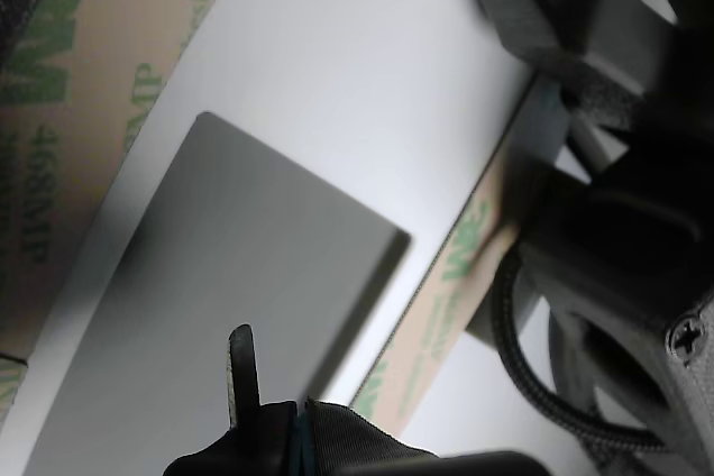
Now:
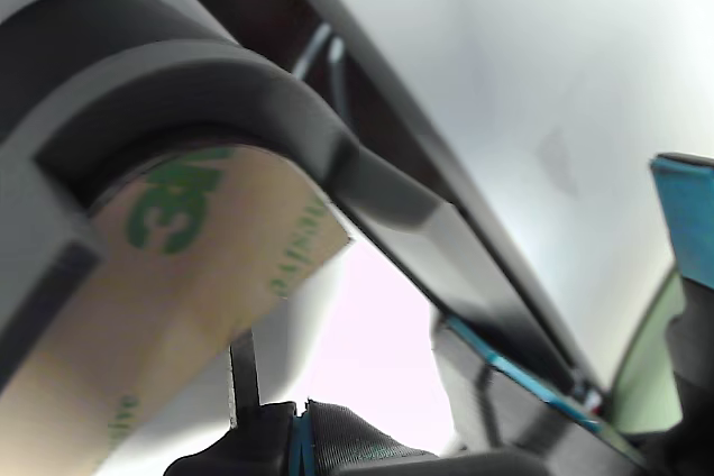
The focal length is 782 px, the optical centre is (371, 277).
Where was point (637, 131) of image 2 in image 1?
out of view
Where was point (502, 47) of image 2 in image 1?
out of view
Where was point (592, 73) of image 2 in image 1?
out of view
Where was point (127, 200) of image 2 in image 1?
out of view
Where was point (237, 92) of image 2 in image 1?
out of view
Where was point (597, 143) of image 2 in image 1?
out of view
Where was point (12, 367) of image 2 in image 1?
out of view
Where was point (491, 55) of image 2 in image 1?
out of view
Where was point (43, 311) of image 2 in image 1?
out of view
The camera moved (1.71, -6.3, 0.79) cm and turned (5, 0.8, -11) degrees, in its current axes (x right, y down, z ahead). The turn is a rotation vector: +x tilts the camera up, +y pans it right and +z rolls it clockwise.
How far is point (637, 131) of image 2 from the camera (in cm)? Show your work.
Match in image 1: out of view, so can't triangulate
Estimated depth ≈ 37.5 cm
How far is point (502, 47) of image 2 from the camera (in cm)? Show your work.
Match in image 1: out of view, so can't triangulate
Estimated depth ≈ 27.8 cm
